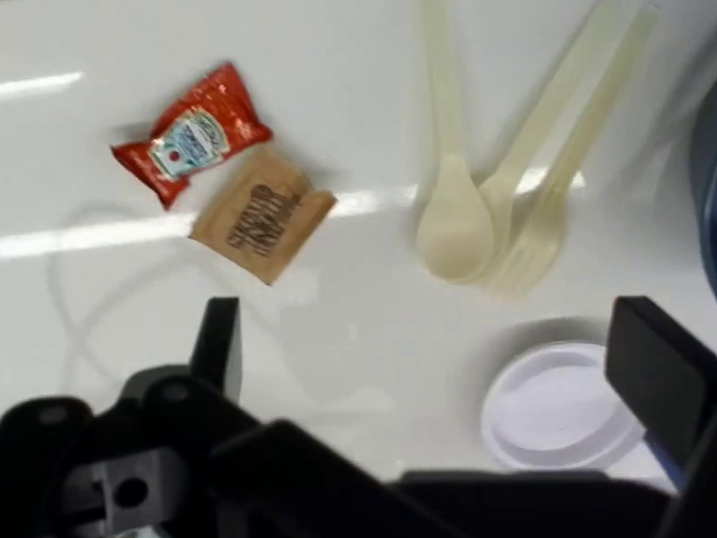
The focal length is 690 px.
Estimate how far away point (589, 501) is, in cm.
9.1
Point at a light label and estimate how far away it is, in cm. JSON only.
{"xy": [189, 142], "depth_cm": 31.3}
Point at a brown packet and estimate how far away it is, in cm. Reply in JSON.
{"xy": [261, 219], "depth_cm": 33.2}
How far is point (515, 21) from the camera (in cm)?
30.3
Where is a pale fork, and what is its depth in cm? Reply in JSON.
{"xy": [533, 251], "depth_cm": 33.7}
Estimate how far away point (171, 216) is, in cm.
33.8
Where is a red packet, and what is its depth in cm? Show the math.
Pixel: (230, 111)
Endpoints: (136, 175), (250, 99)
Span in pixels = √((250 - 136)² + (175 - 99)²) = 137 px
Real span ≈ 6.2 cm
Depth = focal length × real span / span in pixels = 690 × 6.2 / 137 = 31.2 cm
